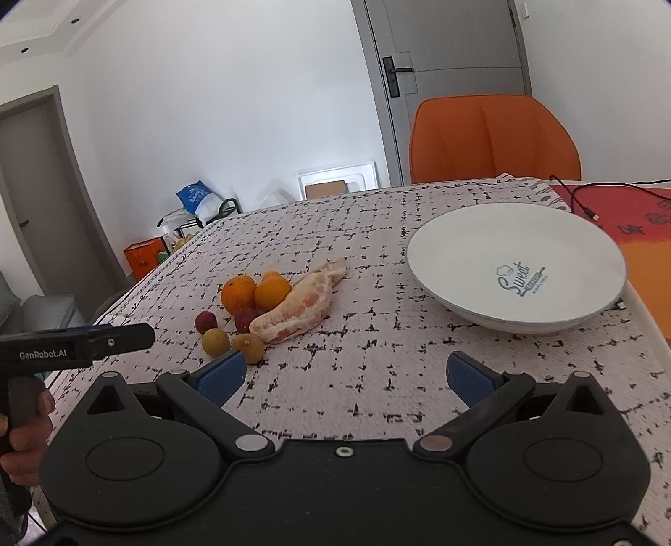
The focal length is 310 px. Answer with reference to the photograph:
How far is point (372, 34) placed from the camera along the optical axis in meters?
1.29

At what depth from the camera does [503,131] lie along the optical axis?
684 mm

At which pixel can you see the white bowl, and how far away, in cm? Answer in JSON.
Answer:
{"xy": [516, 269], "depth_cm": 26.4}

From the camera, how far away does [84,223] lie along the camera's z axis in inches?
80.78

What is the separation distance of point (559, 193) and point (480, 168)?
14.16 inches

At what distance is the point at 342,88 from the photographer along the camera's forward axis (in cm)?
150.5

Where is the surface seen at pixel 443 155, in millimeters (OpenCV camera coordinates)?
(259, -286, 692)

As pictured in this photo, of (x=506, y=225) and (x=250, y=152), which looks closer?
(x=506, y=225)

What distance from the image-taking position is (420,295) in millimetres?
276

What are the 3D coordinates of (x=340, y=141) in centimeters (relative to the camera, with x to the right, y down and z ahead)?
(2.3, -74.3, 167.1)

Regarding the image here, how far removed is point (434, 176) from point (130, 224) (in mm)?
2566

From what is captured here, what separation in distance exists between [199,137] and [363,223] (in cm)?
184.8

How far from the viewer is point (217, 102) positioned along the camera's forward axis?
1656mm

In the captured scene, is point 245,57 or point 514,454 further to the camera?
point 245,57

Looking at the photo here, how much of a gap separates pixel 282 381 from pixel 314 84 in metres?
1.72

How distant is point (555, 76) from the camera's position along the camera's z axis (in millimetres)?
932

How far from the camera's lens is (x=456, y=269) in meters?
0.28

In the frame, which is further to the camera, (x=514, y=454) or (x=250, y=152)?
(x=250, y=152)
